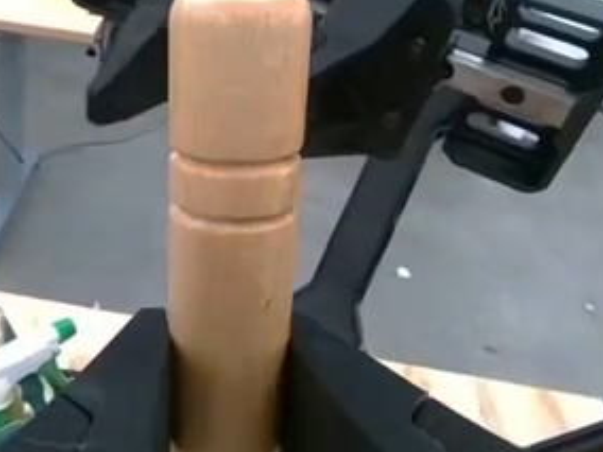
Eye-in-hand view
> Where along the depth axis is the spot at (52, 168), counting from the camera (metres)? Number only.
2.6
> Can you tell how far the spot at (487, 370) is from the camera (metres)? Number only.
2.2
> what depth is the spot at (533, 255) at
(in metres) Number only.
2.8
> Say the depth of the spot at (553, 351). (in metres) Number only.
2.3
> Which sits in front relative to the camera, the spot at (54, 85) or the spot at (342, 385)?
spot at (342, 385)
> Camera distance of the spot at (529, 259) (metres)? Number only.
2.8
